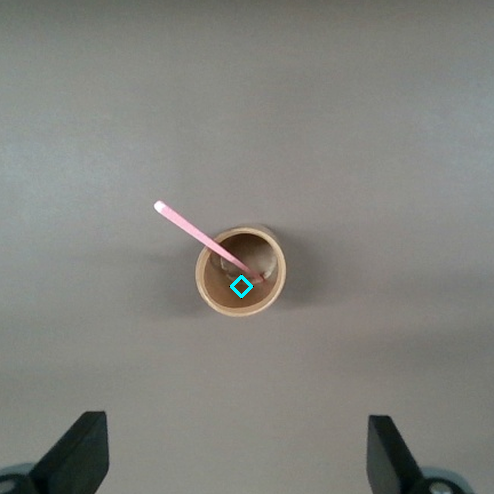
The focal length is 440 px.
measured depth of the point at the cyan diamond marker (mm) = 503
